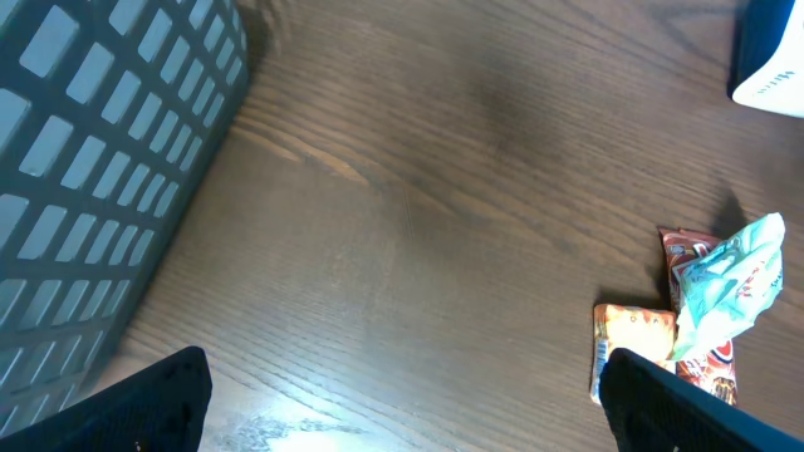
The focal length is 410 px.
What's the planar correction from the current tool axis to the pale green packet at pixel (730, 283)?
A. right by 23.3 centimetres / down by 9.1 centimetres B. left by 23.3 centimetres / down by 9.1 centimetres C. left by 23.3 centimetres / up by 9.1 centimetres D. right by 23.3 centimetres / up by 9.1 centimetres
A.
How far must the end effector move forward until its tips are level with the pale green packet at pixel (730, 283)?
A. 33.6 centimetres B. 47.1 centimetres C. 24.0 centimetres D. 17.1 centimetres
D.
